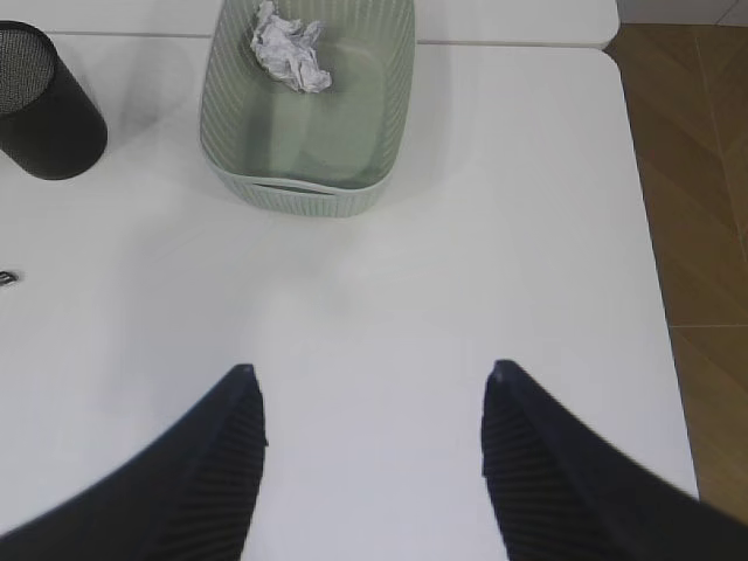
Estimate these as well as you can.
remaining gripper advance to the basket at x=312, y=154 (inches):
16.3
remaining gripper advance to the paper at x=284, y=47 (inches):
16.5
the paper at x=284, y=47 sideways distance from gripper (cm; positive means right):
-6.5
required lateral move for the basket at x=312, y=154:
left
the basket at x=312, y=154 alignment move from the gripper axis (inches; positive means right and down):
(-1.8, 2.2)
